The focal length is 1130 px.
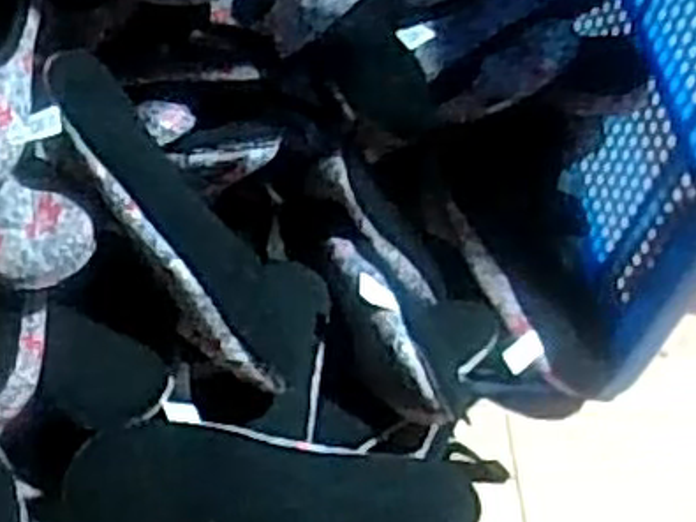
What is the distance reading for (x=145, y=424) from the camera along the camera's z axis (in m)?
0.703

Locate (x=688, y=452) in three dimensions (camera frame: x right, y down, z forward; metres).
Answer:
(0.303, 0.172, 1.091)

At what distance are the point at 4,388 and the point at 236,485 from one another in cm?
15.7

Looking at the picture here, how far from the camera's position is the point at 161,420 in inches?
28.18

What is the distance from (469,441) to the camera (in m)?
1.027

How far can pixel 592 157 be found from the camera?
1.087 m

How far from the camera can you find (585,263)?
1.092 m

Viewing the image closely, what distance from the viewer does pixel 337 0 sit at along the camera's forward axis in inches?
35.00

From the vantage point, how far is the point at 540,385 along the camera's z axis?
1.046 meters

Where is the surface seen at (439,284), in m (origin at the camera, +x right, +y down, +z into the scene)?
(0.076, 0.020, 0.993)

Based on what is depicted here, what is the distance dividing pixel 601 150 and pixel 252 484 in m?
0.527

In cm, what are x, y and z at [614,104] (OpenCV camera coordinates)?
(23.7, -14.2, 106.9)

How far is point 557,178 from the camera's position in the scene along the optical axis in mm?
1122

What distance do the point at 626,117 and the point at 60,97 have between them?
55.2cm

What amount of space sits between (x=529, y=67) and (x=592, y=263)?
205 mm

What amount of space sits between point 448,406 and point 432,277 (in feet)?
0.686

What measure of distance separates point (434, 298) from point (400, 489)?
0.284 meters

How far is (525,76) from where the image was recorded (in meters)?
0.989

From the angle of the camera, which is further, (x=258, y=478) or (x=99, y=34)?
(x=99, y=34)
